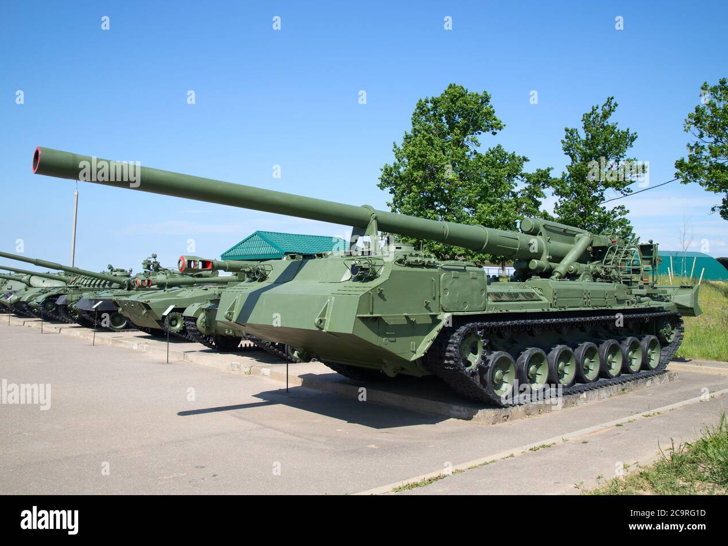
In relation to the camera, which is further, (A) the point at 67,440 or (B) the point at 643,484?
(A) the point at 67,440

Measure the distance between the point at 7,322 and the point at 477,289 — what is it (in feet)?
98.0

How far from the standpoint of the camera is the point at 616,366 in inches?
458

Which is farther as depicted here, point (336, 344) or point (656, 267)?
point (656, 267)

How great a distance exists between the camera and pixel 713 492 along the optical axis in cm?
504

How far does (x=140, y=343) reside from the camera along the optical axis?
18475 millimetres

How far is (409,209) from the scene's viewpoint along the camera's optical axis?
2413 centimetres

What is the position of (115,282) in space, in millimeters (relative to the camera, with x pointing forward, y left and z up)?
(26531, 11101, -445)

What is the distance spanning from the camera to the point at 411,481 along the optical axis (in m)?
5.70

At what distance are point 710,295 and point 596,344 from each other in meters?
14.9

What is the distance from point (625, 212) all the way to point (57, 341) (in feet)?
72.8

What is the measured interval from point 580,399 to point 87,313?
68.4ft

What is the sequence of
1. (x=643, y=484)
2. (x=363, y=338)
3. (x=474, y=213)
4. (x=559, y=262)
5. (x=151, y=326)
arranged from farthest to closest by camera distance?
1. (x=474, y=213)
2. (x=151, y=326)
3. (x=559, y=262)
4. (x=363, y=338)
5. (x=643, y=484)

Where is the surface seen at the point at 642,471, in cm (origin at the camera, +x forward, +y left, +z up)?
(571, -267, -190)

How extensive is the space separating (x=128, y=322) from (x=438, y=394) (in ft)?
62.6

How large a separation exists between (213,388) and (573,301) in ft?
22.6

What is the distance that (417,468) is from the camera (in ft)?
20.8

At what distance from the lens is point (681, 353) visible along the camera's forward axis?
16.3 metres

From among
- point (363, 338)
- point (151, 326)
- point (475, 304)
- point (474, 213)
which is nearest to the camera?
point (363, 338)

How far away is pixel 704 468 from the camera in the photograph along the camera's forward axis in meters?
5.60

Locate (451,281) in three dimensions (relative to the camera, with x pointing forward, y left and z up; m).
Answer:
(8.54, -1.25, -0.13)

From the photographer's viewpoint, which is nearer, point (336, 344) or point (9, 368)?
point (336, 344)

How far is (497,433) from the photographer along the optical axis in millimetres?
7995
